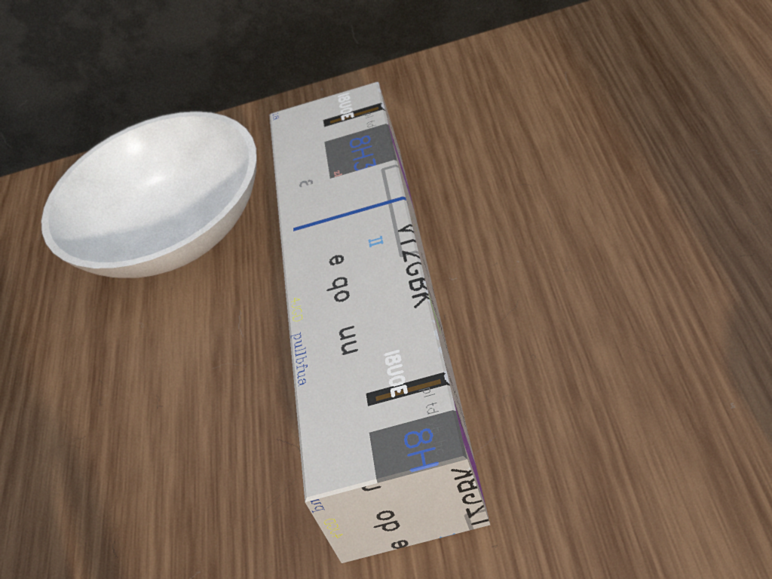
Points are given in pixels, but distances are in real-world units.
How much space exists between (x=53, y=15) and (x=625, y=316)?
0.537 meters

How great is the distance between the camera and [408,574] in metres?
0.282

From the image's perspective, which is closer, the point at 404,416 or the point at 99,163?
the point at 404,416

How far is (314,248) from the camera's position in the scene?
33.0 cm

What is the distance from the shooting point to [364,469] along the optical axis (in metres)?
0.265

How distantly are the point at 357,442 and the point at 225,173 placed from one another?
0.183m

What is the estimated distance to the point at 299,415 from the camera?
283 millimetres

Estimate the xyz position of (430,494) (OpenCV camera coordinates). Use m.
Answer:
(0.012, 0.056, 0.270)

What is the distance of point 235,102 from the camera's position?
77.8 cm

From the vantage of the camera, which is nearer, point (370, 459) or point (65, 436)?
point (370, 459)

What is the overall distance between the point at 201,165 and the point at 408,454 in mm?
207

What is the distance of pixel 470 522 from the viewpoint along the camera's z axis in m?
0.283

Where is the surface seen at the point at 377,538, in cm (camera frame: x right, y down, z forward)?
(-0.2, 7.1, 28.2)

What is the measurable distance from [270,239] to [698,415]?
0.182 metres

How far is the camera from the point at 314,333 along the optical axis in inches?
11.95

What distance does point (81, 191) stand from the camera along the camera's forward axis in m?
0.418

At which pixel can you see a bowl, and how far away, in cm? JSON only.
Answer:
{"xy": [152, 195], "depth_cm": 42.8}

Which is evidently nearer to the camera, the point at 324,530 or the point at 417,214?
the point at 324,530
